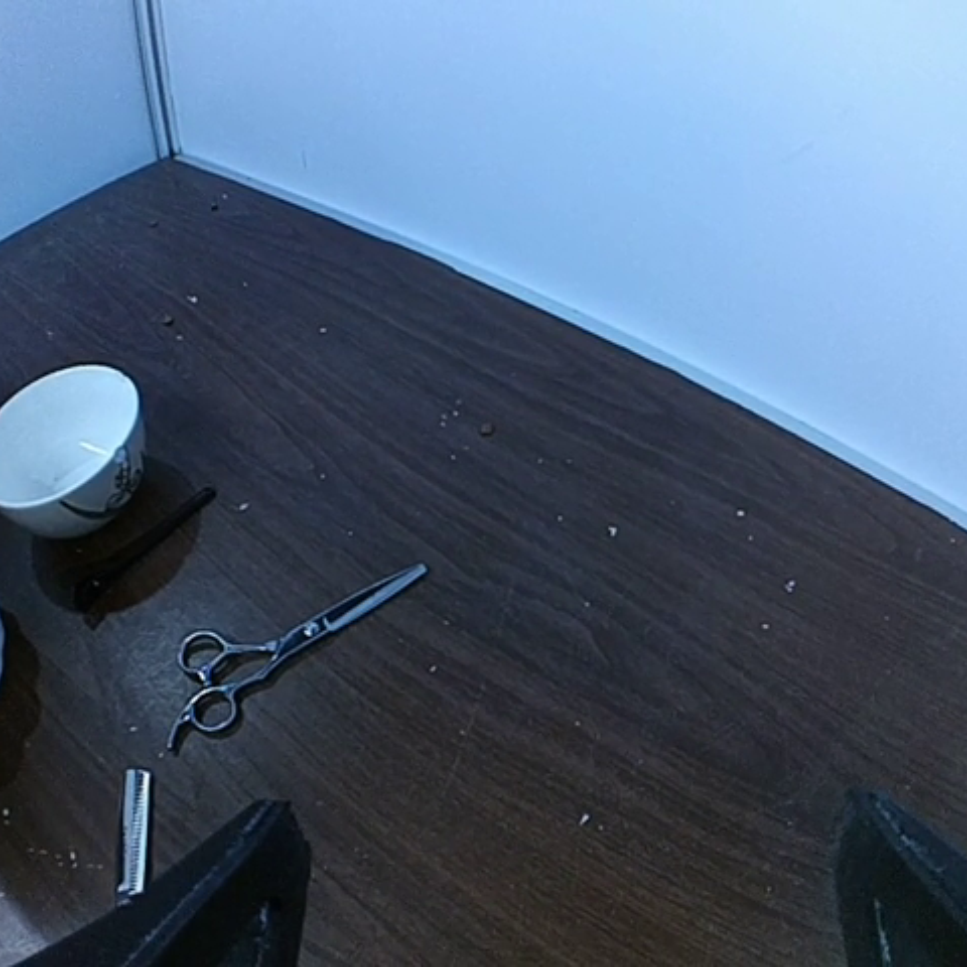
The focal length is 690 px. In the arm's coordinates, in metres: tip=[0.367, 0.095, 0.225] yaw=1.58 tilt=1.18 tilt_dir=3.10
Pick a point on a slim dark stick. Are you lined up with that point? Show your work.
Slim dark stick: pixel (113, 569)
Where the gripper would land if it went straight down: (507, 950)
Error right in the picture ≈ -0.243 m
Error up in the picture ≈ 0.177 m
Picture right, in the arm's axes = (cos(yaw), sin(yaw)) = (cos(1.58), sin(1.58)) = (-0.009, 1.000)
Picture up, in the arm's axes = (-sin(yaw), cos(yaw)) = (-1.000, -0.009)
Move = error right × picture right + error up × picture up = -0.243 × (-0.009, 1.000) + 0.177 × (-1.000, -0.009) = (-0.175, -0.245) m
Goal = tip + move = (0.367, 0.095) + (-0.175, -0.245) = (0.192, -0.150) m
Length of the move = √((-0.175)² + (-0.245)²) = 0.301 m
Lined up (within 0.02 m)? 0.301 ≥ 0.02, so no
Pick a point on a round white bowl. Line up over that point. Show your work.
Round white bowl: pixel (59, 452)
Where the gripper would land if it went straight down: (507, 950)
Error right in the picture ≈ -0.314 m
Error up in the picture ≈ 0.246 m
Picture right, in the arm's axes = (cos(yaw), sin(yaw)) = (cos(1.58), sin(1.58)) = (-0.009, 1.000)
Picture up, in the arm's axes = (-sin(yaw), cos(yaw)) = (-1.000, -0.009)
Move = error right × picture right + error up × picture up = -0.314 × (-0.009, 1.000) + 0.246 × (-1.000, -0.009) = (-0.243, -0.316) m
Goal = tip + move = (0.367, 0.095) + (-0.243, -0.316) = (0.124, -0.221) m
Length of the move = √((-0.243)² + (-0.316)²) = 0.399 m
Already lined up (within 0.02 m)? 0.399 ≥ 0.02, so no
